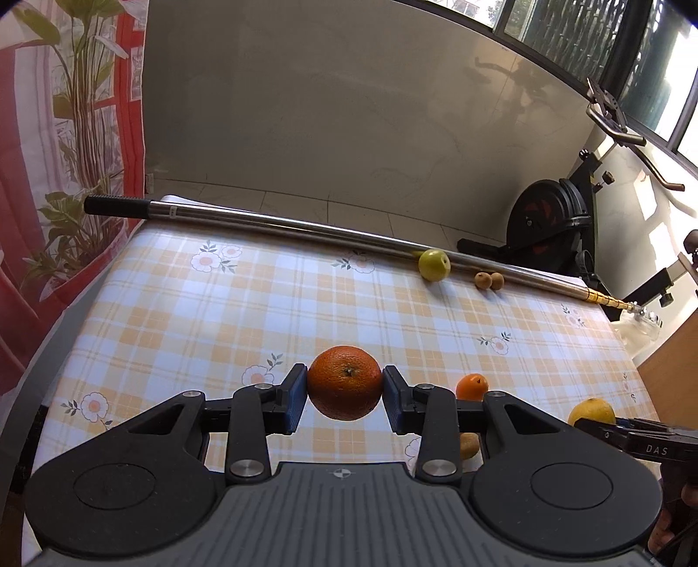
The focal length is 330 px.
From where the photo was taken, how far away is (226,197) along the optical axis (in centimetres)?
135.0

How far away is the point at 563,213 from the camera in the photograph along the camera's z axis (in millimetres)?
1091

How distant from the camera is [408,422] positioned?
0.330 ft

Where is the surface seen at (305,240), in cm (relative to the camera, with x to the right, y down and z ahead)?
(-5.4, -7.9, 45.9)

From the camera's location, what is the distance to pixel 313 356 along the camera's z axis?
336mm

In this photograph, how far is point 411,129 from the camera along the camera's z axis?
1.26 m

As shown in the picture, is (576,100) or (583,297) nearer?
(583,297)

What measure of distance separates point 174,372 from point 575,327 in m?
0.63

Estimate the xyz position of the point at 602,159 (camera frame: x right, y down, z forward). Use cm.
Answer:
(101.9, -53.4, 89.4)

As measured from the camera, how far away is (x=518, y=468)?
0.06 meters

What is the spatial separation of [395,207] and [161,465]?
158.8 centimetres

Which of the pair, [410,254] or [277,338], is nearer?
[277,338]

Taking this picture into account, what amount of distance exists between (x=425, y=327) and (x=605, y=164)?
1.42 m

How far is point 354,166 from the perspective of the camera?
54.59 inches

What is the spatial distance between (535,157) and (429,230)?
2.268 ft

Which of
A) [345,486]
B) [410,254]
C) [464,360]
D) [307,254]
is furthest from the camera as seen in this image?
[410,254]

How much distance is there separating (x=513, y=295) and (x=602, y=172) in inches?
40.39

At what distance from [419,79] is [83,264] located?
132.8 centimetres

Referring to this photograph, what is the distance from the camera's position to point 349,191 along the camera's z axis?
1476mm

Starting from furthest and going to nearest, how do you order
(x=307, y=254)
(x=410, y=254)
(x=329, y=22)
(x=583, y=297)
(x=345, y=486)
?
1. (x=329, y=22)
2. (x=583, y=297)
3. (x=410, y=254)
4. (x=307, y=254)
5. (x=345, y=486)

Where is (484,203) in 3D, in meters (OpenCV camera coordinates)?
(0.730, -0.472, 1.527)

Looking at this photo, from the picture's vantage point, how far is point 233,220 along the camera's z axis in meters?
0.43

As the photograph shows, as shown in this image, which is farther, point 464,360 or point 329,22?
point 329,22
